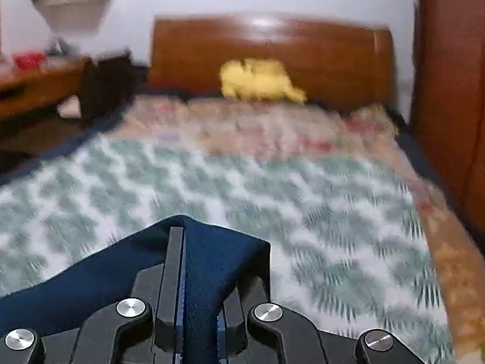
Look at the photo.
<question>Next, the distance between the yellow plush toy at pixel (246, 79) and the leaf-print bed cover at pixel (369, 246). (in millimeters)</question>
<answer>~1302 millimeters</answer>
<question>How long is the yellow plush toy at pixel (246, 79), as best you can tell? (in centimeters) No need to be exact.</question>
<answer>~38 centimeters</answer>
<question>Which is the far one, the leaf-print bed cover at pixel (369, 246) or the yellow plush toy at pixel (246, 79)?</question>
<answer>The yellow plush toy</answer>
